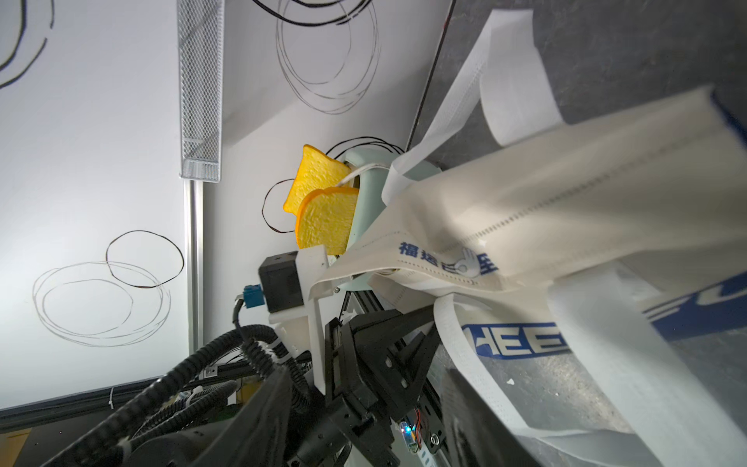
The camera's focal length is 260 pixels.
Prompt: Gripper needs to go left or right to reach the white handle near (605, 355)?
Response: right

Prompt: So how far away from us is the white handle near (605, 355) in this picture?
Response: 10 cm

